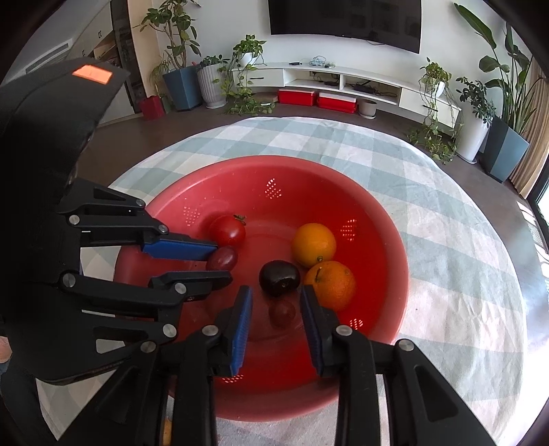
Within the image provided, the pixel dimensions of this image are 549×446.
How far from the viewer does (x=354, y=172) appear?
0.838ft

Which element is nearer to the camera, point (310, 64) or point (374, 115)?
point (310, 64)

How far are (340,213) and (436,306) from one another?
0.124 m

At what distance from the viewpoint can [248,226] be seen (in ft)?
0.655

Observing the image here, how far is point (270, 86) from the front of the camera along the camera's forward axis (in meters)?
1.566

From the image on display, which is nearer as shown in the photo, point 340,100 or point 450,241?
point 450,241

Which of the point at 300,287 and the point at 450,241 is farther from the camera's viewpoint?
the point at 450,241

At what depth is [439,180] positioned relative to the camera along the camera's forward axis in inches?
9.64

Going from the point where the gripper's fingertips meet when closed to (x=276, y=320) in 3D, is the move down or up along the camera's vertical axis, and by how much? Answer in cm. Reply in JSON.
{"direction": "down", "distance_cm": 2.3}

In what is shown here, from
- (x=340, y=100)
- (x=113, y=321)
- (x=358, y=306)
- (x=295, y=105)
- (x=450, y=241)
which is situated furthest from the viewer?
(x=295, y=105)

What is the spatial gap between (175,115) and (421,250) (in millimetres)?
2671

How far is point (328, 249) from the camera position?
0.153 metres

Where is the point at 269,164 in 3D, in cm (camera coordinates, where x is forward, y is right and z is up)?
(18.4, -0.5, 6.7)

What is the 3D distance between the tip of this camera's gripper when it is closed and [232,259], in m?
0.047

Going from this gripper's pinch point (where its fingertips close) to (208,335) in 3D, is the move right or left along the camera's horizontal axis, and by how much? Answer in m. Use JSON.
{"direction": "left", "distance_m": 0.027}

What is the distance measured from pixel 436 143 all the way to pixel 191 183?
180.3 cm

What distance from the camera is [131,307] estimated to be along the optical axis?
3.04 inches

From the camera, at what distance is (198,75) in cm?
156.8

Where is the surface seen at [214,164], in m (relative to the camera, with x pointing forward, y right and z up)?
(0.183, -0.056, 0.069)

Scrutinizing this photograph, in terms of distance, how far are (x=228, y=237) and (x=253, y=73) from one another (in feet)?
6.515

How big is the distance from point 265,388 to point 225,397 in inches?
0.80

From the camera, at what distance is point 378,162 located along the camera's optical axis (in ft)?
0.892

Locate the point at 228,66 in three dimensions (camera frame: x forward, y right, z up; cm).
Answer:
(153.6, -46.1, 170.5)

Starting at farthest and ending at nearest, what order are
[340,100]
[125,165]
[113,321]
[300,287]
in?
1. [340,100]
2. [125,165]
3. [300,287]
4. [113,321]

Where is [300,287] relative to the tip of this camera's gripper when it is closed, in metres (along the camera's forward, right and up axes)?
(0.023, 0.017, 0.000)

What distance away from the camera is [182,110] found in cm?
203.3

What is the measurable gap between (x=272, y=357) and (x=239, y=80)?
212.4 centimetres
